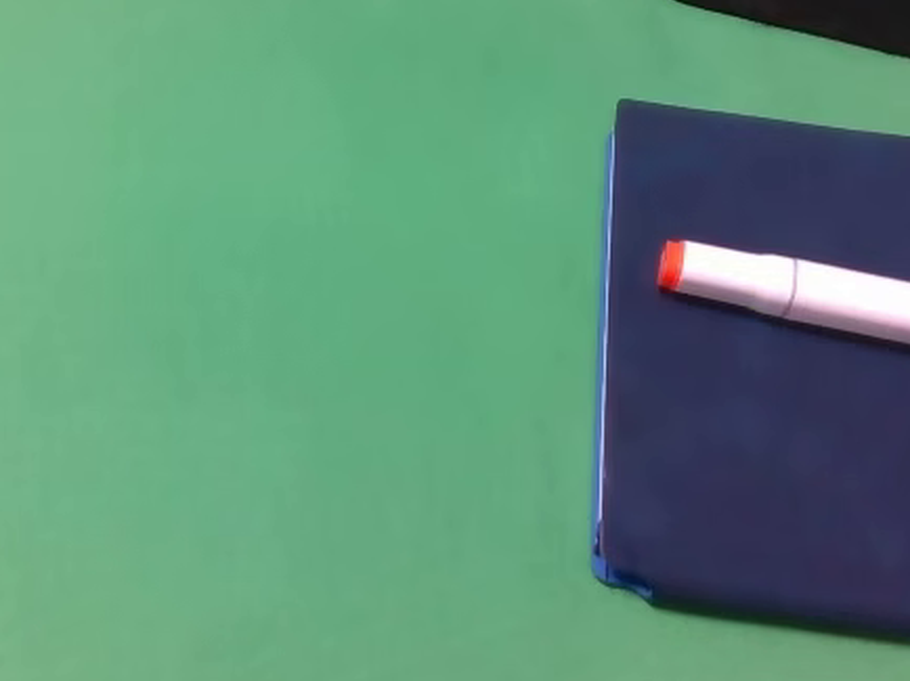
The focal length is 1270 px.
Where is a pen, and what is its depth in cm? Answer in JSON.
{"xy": [848, 300], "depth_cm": 37.6}
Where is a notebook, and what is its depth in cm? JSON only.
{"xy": [753, 443], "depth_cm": 36.6}
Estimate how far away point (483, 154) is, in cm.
42.7
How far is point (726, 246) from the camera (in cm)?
39.7
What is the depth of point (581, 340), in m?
0.39
